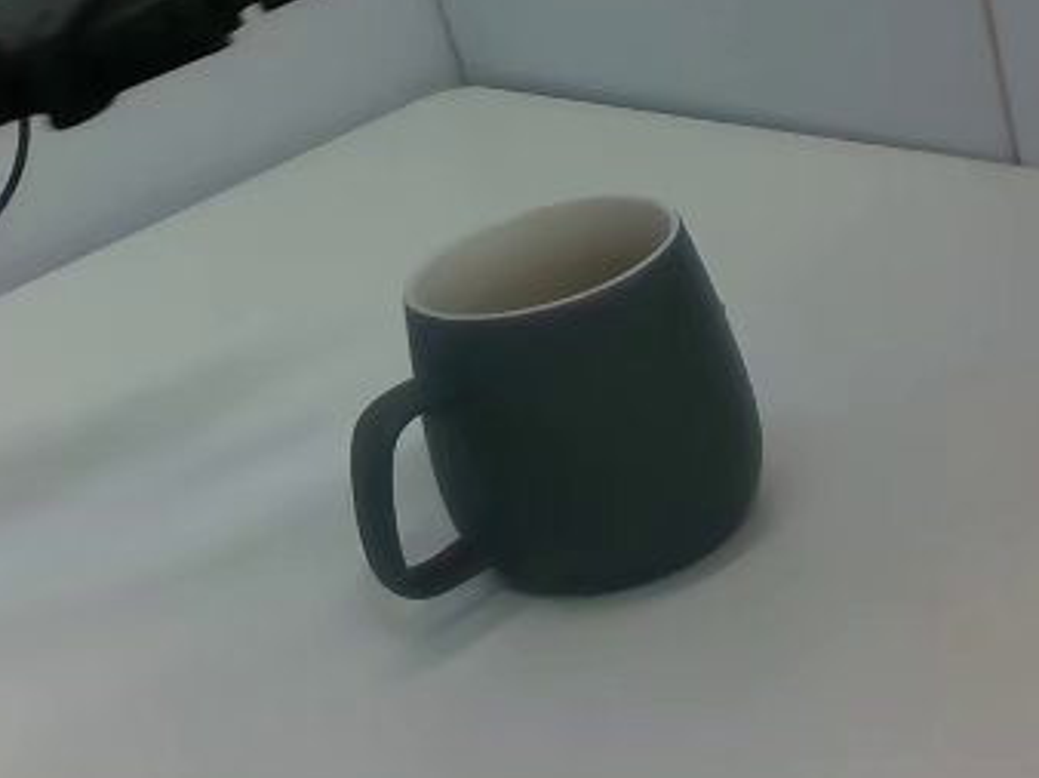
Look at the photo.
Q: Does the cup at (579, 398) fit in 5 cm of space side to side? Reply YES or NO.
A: NO
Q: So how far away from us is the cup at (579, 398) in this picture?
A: 48.2 cm
